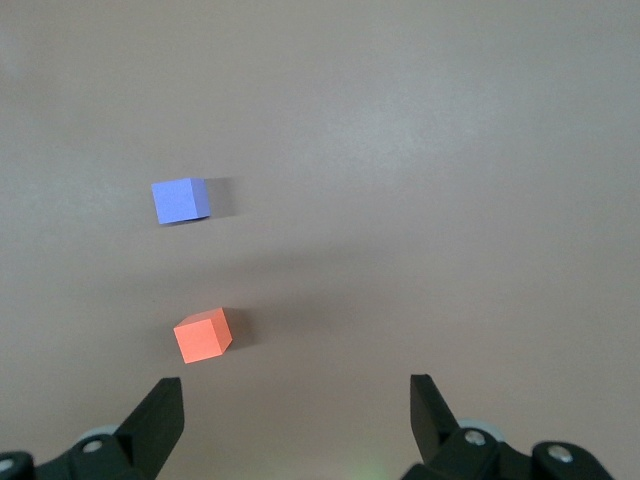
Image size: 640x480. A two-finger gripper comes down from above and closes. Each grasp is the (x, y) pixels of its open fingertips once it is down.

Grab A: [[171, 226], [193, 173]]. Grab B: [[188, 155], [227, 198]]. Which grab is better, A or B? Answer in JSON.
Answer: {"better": "A", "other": "slips"}

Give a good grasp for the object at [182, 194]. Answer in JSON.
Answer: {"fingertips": [[173, 226], [193, 173]]}

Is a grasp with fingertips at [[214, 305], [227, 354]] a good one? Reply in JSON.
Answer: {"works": true}

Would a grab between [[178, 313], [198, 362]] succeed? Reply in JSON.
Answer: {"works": true}

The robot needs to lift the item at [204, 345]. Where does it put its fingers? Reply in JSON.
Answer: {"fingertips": [[199, 306], [219, 357]]}

